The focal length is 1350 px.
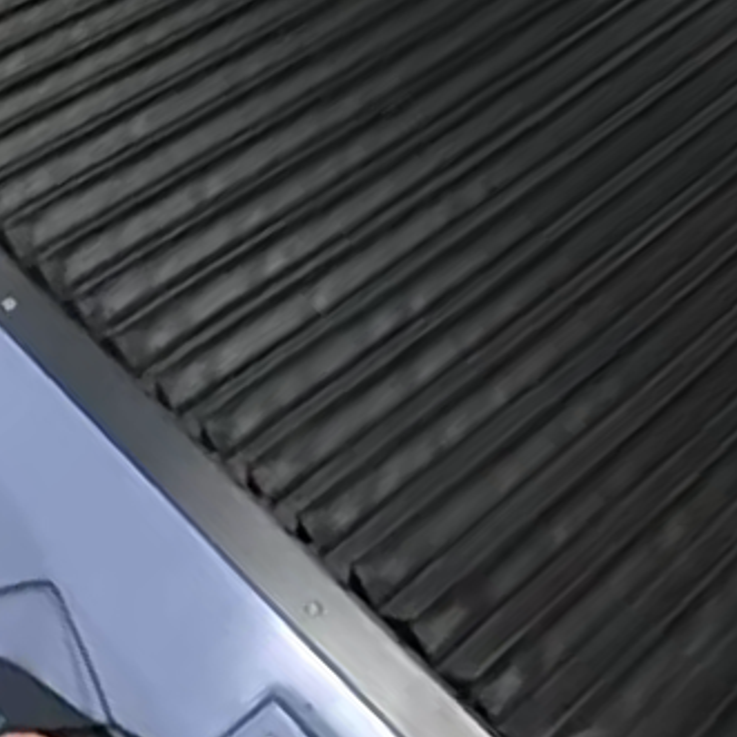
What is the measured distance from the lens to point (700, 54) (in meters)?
1.073

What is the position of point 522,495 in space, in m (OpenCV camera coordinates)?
(0.087, 0.071, 0.797)

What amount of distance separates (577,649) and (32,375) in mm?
347

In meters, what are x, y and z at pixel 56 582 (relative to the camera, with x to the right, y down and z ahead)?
(-0.165, 0.113, 0.718)

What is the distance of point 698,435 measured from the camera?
83.5 centimetres

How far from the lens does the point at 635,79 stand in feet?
3.464

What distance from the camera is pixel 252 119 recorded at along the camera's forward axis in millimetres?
1006

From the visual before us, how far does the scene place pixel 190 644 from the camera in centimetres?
70.8

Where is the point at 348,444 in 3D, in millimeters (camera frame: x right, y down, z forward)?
(-13, 44, 806)

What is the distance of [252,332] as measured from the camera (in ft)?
2.850

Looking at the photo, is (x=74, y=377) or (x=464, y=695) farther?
(x=74, y=377)

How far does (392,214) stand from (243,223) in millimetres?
114

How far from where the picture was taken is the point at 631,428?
2.728ft

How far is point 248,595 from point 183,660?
0.158 ft

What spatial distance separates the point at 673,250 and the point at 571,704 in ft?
1.246

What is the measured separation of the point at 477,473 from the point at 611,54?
0.427 meters

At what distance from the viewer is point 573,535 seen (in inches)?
30.66

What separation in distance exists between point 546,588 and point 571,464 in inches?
3.68

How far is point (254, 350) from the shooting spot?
0.861 m
